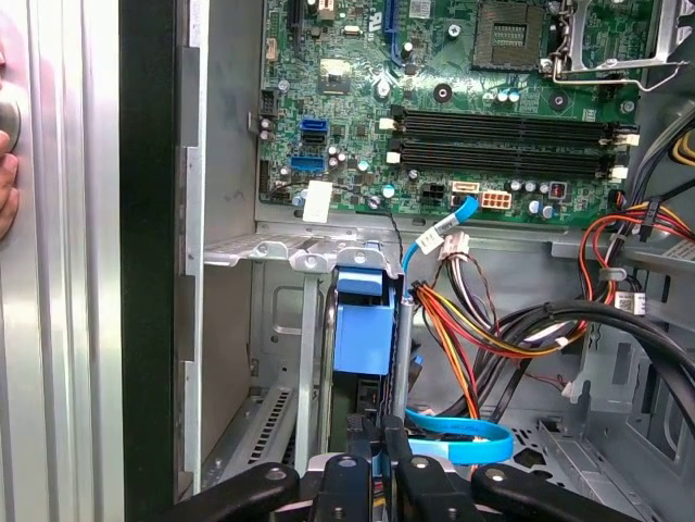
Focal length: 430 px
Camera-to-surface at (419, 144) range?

About 0.285 m.

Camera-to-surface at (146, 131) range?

About 0.141 m.

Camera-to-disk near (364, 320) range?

About 0.164 m.

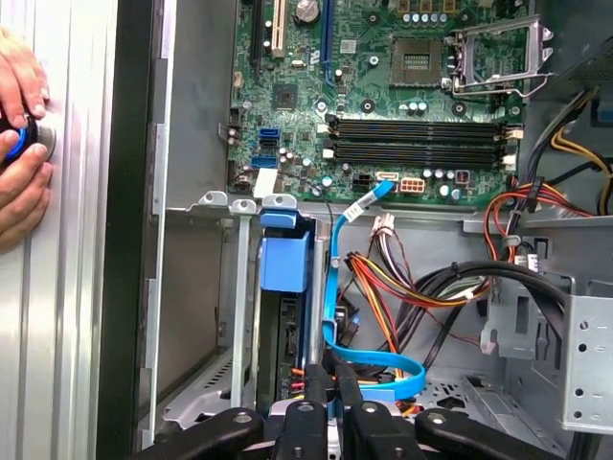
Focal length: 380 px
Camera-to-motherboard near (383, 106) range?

About 0.324 m.

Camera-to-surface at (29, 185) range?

About 0.362 m.

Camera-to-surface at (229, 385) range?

About 0.250 m.

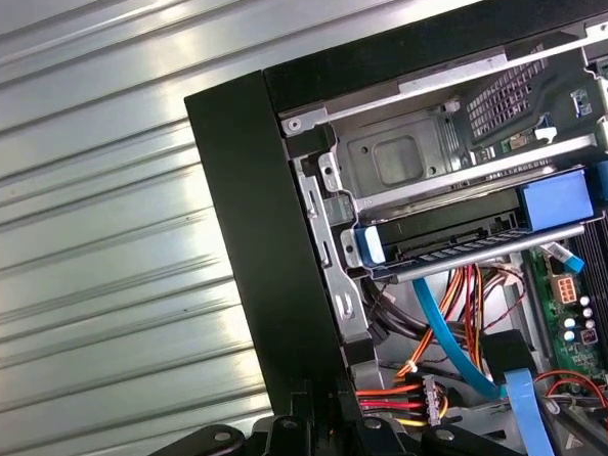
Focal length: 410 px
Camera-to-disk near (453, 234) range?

About 0.185 m.

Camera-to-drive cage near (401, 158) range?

About 0.337 m.

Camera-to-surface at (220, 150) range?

About 0.172 m.

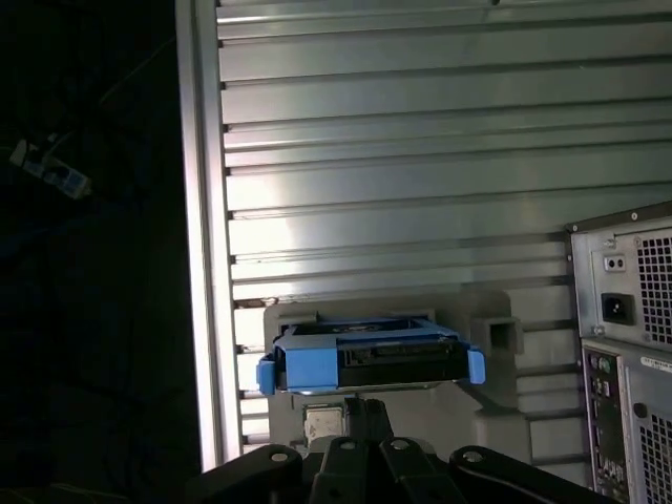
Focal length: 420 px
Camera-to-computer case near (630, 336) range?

About 0.319 m.

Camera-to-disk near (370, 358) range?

About 0.214 m.

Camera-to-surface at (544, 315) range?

About 0.372 m.

